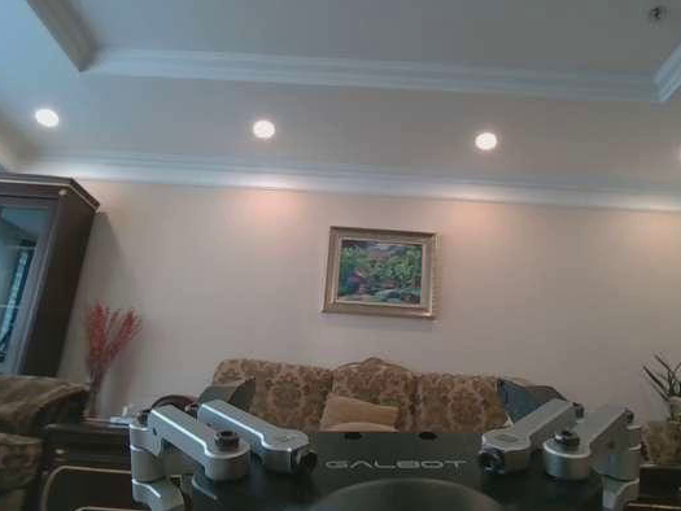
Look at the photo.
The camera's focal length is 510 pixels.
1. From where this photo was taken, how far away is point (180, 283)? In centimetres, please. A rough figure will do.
374cm
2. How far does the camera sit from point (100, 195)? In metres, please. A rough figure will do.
4.00m
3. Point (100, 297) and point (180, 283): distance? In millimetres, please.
586mm
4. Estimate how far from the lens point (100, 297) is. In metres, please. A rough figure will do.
3.71m
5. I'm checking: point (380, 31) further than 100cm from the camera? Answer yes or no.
yes
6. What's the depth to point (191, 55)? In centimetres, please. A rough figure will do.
313cm
